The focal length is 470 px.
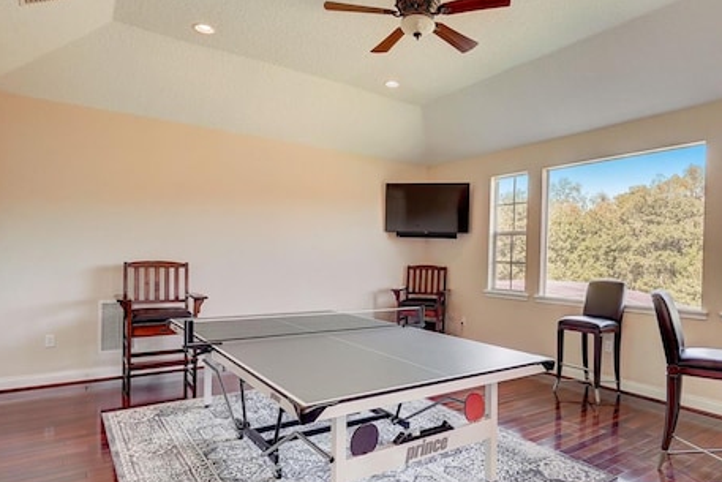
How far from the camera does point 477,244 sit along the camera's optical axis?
571cm

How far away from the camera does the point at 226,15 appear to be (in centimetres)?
346

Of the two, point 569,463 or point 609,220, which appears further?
point 609,220

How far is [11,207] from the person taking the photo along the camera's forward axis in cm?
431

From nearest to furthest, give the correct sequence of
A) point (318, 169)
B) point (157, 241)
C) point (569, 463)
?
point (569, 463) < point (157, 241) < point (318, 169)

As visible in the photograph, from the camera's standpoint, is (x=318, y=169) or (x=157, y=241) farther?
(x=318, y=169)

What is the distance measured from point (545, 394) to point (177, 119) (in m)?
4.39

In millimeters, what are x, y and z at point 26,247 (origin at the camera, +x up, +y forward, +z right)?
(-65, 4352, -2833)

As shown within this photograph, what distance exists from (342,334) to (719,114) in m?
3.41

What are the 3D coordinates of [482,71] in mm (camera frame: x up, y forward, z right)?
(1523, 4173, 1115)

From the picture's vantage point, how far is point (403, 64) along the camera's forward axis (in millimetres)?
4131

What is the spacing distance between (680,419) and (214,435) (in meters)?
3.35

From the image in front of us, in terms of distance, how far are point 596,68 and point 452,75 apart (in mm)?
1248

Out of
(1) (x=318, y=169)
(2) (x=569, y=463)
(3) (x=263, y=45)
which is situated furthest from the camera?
(1) (x=318, y=169)

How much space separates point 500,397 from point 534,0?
10.0 ft

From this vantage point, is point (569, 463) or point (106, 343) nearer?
point (569, 463)

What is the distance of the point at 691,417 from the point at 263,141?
483cm

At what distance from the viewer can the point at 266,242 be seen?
5.37 m

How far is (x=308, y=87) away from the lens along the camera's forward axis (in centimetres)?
472

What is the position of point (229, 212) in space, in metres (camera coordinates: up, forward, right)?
(0.29, 5.17, -1.36)

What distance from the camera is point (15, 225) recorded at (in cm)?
432

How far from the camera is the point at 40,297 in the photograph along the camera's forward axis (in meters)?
4.39

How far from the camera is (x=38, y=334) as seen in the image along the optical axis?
4376mm
